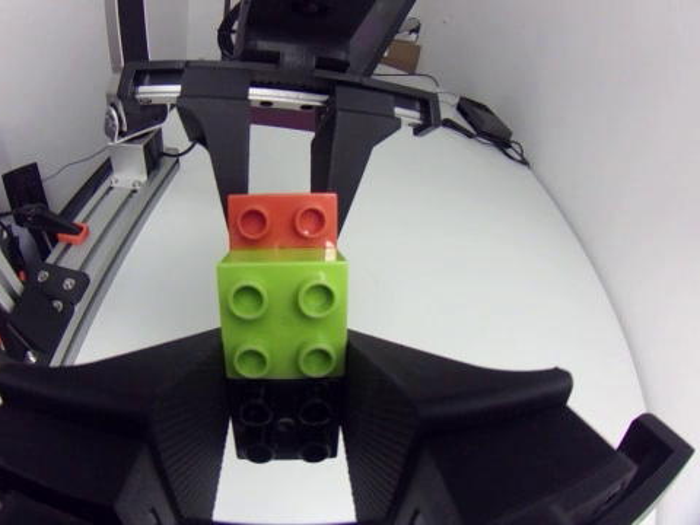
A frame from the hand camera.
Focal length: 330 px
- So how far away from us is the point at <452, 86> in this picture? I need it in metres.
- approximately 1.451 metres
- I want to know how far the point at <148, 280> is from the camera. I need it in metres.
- approximately 0.329 metres
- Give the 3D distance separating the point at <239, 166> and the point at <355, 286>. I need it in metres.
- approximately 0.297 metres
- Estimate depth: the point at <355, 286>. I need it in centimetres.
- approximately 40.8 centimetres
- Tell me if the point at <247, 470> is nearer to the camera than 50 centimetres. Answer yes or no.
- yes
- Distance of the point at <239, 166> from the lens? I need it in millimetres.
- approximately 123 millimetres
